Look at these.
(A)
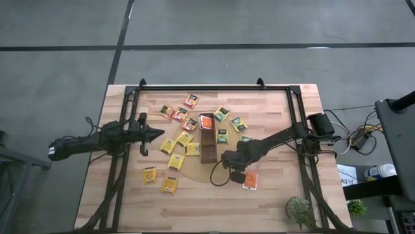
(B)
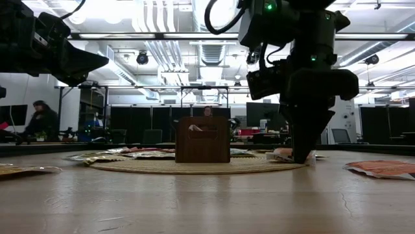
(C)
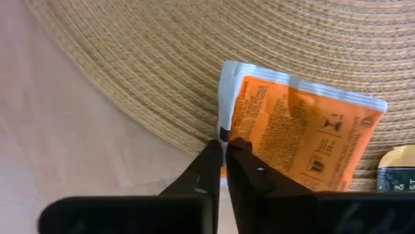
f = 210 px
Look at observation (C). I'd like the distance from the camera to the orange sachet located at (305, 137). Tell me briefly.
Looks like 10.2 cm.
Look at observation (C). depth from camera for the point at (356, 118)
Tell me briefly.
9.8 cm from the camera.
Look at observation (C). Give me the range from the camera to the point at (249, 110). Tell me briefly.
10.1 cm.
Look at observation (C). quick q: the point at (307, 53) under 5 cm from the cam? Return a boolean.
false
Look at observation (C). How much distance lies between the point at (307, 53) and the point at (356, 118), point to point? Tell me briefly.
Approximately 3.8 cm.
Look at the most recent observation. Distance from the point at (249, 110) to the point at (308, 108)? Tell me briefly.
2.8 cm
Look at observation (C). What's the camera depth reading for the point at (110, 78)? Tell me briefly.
It's roughly 10.4 cm from the lens.
